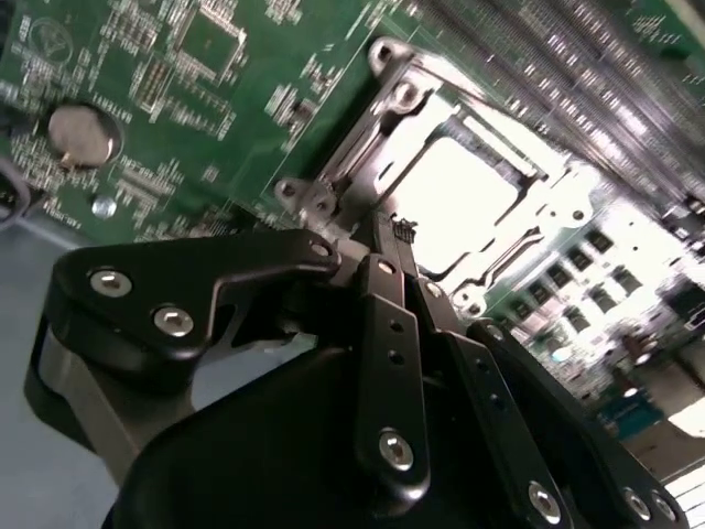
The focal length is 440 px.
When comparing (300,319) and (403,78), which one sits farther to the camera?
(403,78)

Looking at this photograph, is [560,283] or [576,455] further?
[560,283]

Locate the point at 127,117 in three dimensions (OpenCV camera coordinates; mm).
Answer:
(-75, -49, 145)

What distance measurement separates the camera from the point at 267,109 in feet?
0.472

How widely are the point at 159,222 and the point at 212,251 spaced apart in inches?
3.43

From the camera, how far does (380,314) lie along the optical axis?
95 millimetres

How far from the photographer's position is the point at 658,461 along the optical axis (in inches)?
8.01

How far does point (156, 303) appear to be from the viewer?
0.073 meters

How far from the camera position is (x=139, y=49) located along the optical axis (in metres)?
0.134

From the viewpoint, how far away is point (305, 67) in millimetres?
137

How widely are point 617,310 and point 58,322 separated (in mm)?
193

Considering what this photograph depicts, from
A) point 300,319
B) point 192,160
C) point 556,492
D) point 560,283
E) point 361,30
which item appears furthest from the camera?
point 560,283

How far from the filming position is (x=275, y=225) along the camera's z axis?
16.7 cm

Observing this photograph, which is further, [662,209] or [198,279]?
[662,209]

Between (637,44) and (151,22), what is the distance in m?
0.148

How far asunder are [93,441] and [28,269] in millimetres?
129

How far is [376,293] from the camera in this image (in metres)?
0.105

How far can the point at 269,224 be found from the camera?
166 millimetres

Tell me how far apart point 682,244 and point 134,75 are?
0.693 feet

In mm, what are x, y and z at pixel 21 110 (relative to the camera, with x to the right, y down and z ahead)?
(-110, -50, 143)

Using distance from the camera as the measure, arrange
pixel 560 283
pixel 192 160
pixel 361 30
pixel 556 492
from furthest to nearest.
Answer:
pixel 560 283 > pixel 192 160 > pixel 361 30 > pixel 556 492

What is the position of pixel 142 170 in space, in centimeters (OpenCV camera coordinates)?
(-7.4, -3.3, 15.5)

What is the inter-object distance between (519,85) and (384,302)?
0.292 ft
